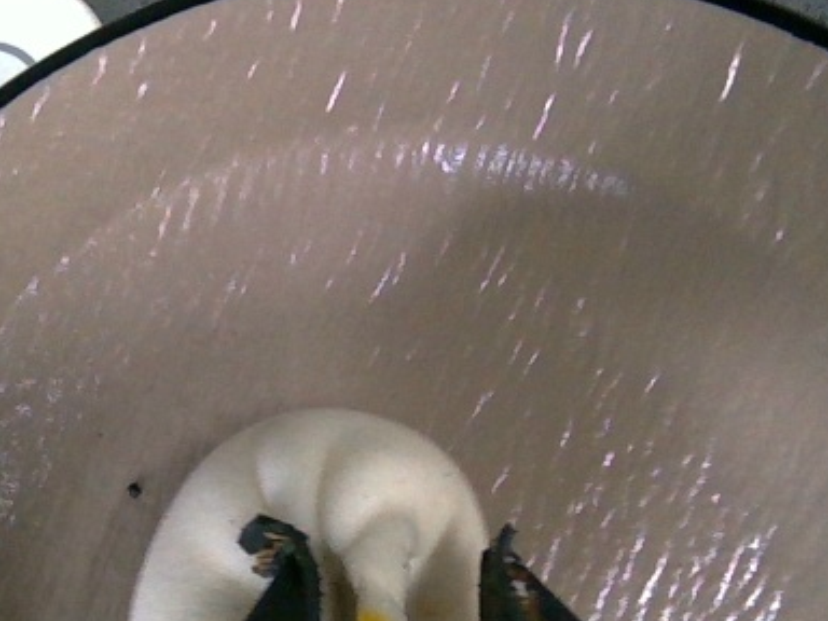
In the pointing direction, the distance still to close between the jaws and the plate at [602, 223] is 5.7 centimeters.
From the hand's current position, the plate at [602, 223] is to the right.
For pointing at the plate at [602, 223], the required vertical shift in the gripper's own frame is up.
